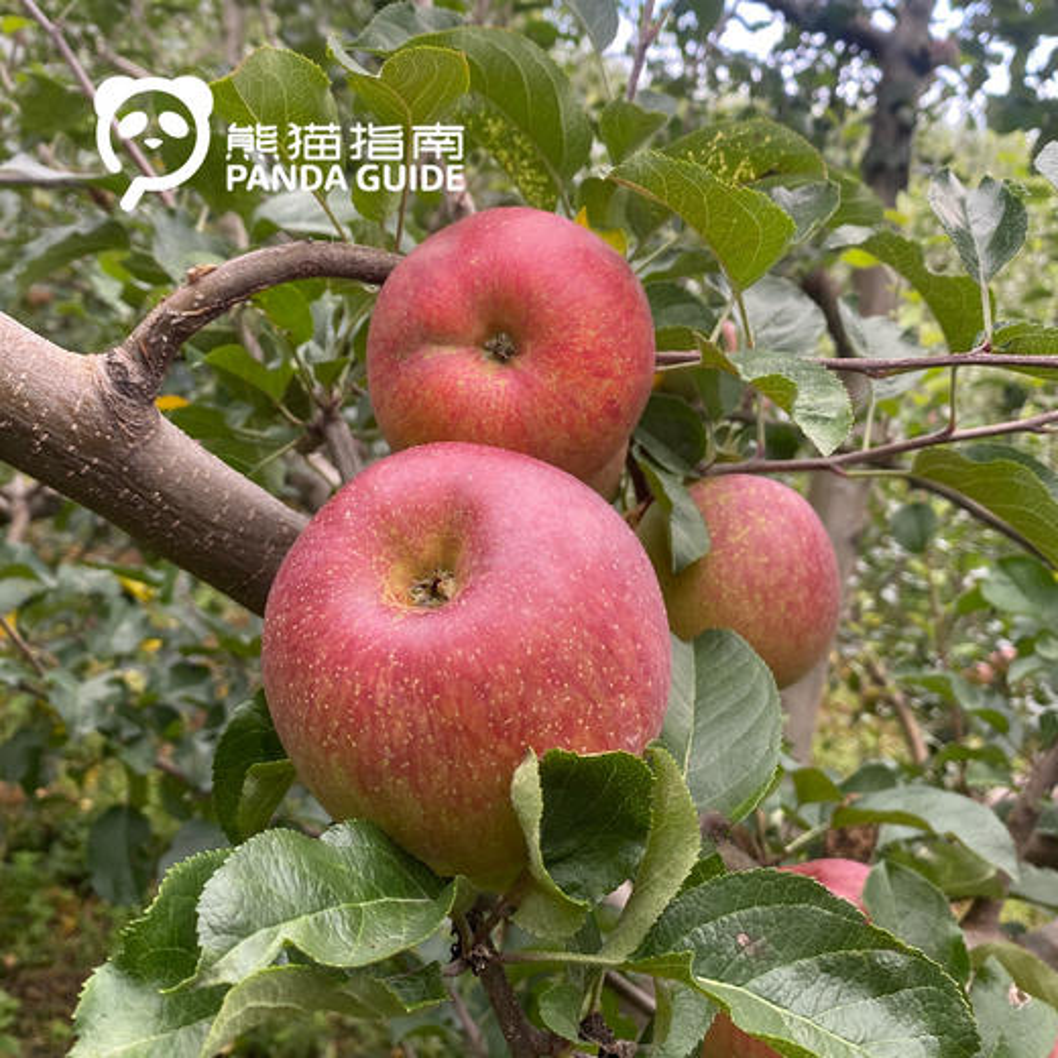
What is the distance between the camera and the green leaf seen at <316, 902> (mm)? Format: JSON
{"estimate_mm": 321}

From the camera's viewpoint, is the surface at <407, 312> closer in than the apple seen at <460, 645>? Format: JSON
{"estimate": false}

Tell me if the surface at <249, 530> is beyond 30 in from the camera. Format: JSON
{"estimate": false}

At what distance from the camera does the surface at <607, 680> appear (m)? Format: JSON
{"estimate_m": 0.349}

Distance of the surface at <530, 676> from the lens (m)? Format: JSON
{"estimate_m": 0.341}

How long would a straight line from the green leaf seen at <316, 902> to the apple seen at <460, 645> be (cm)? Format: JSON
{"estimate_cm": 5.8}

